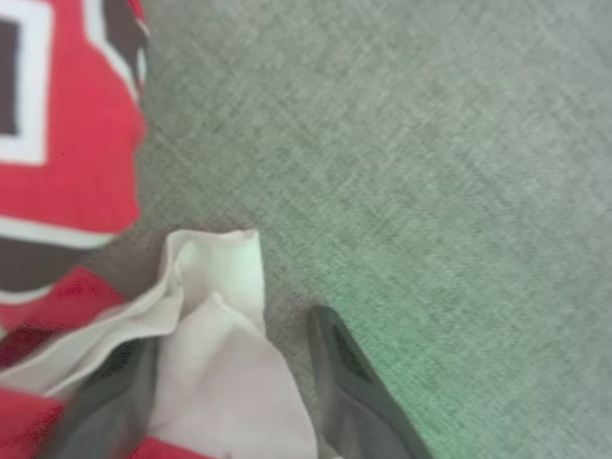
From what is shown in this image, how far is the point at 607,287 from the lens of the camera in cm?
11.8

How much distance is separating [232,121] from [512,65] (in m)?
0.06

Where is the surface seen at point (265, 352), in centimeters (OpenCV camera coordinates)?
(-0.8, 2.5, 9.0)

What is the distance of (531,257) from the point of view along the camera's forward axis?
0.11 meters

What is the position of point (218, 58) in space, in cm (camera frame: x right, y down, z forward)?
(-1.7, -3.3, 8.5)

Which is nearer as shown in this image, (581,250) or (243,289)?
(243,289)

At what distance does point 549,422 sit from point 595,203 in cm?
5.4

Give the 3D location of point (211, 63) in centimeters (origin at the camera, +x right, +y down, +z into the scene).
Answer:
(-1.8, -3.2, 8.5)

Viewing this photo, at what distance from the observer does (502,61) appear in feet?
0.34

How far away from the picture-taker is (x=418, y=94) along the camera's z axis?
0.10 metres

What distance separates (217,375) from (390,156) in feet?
0.19

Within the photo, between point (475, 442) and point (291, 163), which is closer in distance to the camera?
point (291, 163)

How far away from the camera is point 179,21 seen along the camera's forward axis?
8.2 cm

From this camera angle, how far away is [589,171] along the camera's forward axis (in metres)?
0.11

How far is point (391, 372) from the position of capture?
10.4 cm

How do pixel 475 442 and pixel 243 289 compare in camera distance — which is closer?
pixel 243 289

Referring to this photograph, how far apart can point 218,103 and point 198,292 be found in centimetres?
3.8

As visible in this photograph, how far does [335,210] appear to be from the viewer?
0.313ft

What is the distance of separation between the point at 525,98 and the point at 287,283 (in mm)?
66

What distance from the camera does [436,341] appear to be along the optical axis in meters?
0.11
